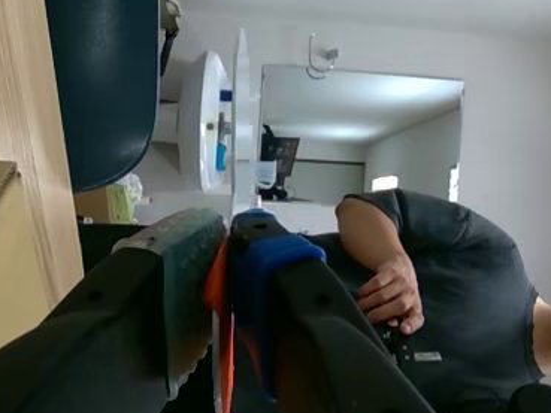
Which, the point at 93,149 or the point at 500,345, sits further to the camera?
the point at 500,345

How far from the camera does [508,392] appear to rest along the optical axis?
39.87 inches

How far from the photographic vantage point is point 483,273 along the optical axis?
1055 millimetres

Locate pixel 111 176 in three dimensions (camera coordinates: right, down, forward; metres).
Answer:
(-0.167, -0.030, 0.598)

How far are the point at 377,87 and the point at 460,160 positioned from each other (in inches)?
19.38

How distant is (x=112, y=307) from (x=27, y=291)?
0.401 feet

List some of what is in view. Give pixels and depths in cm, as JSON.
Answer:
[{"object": "person", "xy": [468, 295], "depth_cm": 104.0}]

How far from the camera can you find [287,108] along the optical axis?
2.953 meters

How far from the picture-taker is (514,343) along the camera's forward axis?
1045mm

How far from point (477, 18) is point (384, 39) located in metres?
0.387

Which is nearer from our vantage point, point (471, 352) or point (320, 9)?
point (471, 352)

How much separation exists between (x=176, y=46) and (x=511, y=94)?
1.462 meters

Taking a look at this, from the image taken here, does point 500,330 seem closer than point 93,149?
No

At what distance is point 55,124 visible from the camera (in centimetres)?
50.6

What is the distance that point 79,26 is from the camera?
0.511 metres

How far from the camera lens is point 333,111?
2933 mm

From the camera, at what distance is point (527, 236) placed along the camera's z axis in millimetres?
2512

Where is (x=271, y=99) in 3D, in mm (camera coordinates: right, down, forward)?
(-22, -520, 2855)
